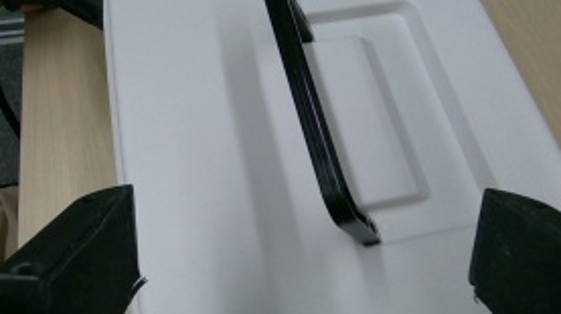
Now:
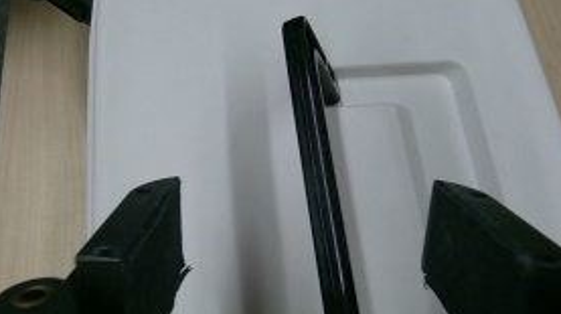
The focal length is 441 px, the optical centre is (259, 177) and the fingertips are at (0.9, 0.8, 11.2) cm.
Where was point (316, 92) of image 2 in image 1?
[293, 28]
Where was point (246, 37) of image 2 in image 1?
[231, 2]
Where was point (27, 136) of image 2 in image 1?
[49, 138]
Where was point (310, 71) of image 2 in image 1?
[284, 6]
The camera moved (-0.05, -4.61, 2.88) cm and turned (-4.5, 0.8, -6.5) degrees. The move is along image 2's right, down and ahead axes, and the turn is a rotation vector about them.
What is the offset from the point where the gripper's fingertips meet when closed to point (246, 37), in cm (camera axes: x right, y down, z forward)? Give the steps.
In image 1: (231, 2)
Lens distortion: small
Corrected for the turn = (231, 2) rotated by (4.5, -0.8, 6.5) degrees = (246, -42)
Parallax in y = -42 − 37 = -79 px
Pixels from centre = -42 − 177 = -219 px
Depth = (focal length × move down − pixels from centre × move ahead) ÷ parallax = (441 × (-4.61) − (-219) × 2.88) ÷ (-79) = (-2033.01 − (-630.72)) ÷ (-79) = -1402.29 ÷ (-79) = 17.8 cm
Right of the camera = (x − centre x) × depth ÷ focal length = (246 − 259) × 17.8 ÷ 441 = -0.5 cm
Down from the camera = (y − centre y) × depth ÷ focal length = (37 − 177) × 17.8 ÷ 441 = -5.7 cm
Offset = (right, down, depth) − fingertips = (-0.5, -5.7, 17.8) − (0.9, 0.8, 11.2) = (-1.4, -6.5, 6.6) cm
Between the fingers? no
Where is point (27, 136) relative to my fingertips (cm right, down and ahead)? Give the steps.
In image 1: (49, 138)
Lens distortion: small
Corrected for the turn = (49, 138) rotated by (4.5, -0.8, 6.5) degrees = (47, 78)
Parallax in y = 78 − 136 = -58 px
Pixels from centre = 78 − 177 = -99 px
Depth = (focal length × move down − pixels from centre × move ahead) ÷ parallax = (441 × (-4.61) − (-99) × 2.88) ÷ (-58) = (-2033.01 − (-285.12)) ÷ (-58) = -1747.89 ÷ (-58) = 30.1 cm
Right of the camera = (x − centre x) × depth ÷ focal length = (27 − 259) × 30.1 ÷ 441 = -15.8 cm
Down from the camera = (y − centre y) × depth ÷ focal length = (136 − 177) × 30.1 ÷ 441 = -2.8 cm
Offset = (right, down, depth) − fingertips = (-15.8, -2.8, 30.1) − (0.9, 0.8, 11.2) = (-16.7, -3.6, 18.9) cm
Between the fingers? no
